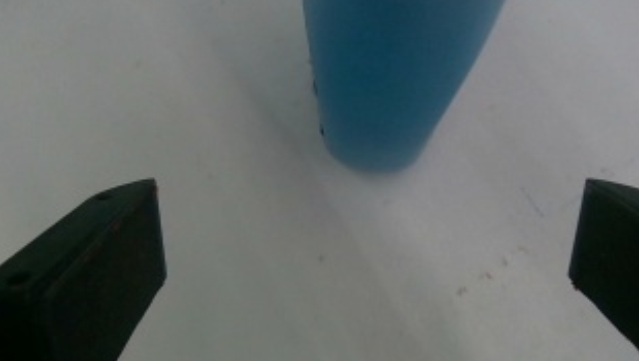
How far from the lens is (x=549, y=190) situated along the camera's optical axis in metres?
0.183

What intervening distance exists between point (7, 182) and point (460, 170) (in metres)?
0.201

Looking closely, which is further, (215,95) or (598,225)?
(215,95)

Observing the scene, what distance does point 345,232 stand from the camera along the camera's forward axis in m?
0.186

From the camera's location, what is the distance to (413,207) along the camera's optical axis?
0.610 ft

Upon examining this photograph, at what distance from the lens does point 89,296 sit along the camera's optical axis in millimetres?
67

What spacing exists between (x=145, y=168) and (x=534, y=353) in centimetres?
17.7

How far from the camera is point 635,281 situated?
7.8 centimetres

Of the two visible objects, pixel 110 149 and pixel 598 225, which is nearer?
pixel 598 225

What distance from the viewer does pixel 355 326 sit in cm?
17.9

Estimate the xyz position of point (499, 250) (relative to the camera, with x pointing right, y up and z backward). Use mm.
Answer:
(73, -28, -180)

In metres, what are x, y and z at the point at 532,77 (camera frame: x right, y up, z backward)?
(0.093, 0.045, -0.193)

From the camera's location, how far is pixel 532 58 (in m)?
0.195

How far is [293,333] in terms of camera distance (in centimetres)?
18.0

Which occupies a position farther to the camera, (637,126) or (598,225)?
(637,126)

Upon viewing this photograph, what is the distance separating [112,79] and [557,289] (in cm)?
21.3

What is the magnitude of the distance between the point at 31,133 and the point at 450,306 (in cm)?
20.0

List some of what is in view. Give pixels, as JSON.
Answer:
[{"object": "bottle", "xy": [405, 38]}]
